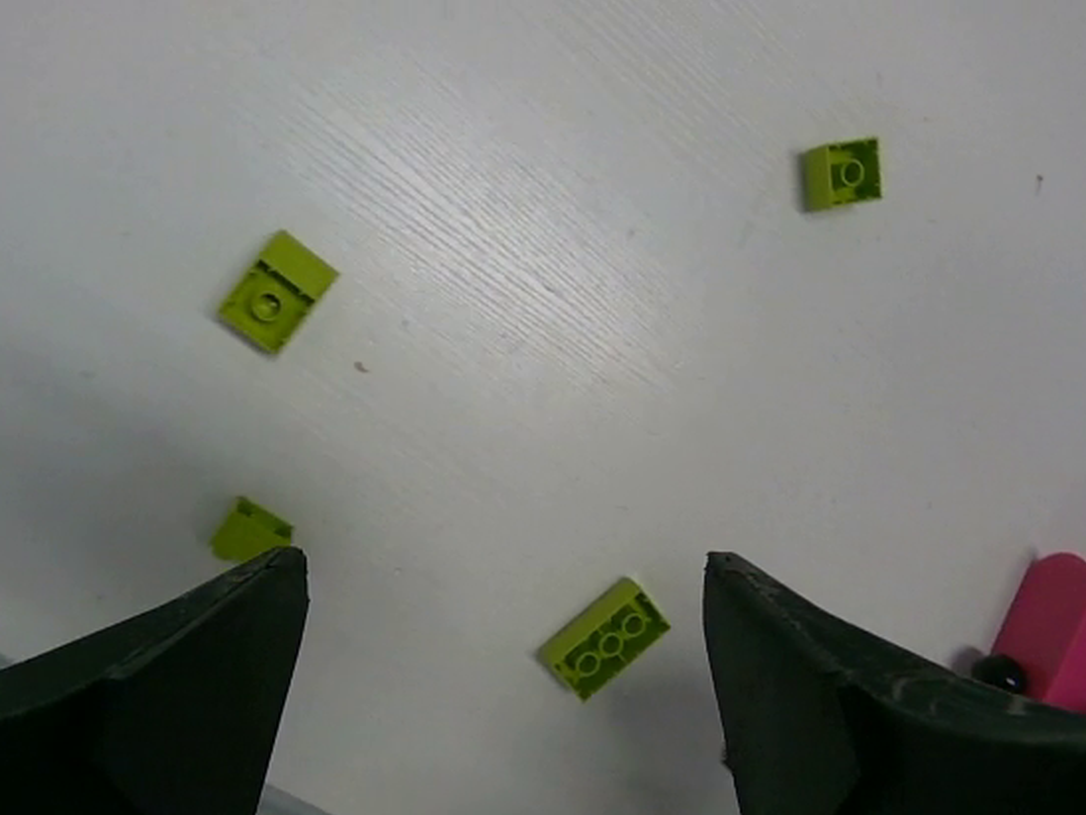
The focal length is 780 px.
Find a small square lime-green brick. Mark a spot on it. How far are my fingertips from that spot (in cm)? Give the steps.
Where the fingertips would meet: at (501, 568), depth ~ 14.9 cm
Small square lime-green brick: at (841, 171), depth ~ 39.8 cm
Ahead = object depth - fingertip depth = 39.8 - 14.9 = 24.9 cm
Right of the fingertips ~ 16.7 cm
Down from the fingertips ~ -17.7 cm
Total distance = sqrt(ahead**2 + right**2 + down**2) = sqrt(24.9**2 + 16.7**2 + (-17.7)**2) = 34.8 cm
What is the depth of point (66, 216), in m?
0.331
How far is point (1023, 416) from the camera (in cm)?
48.5
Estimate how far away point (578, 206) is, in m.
0.387
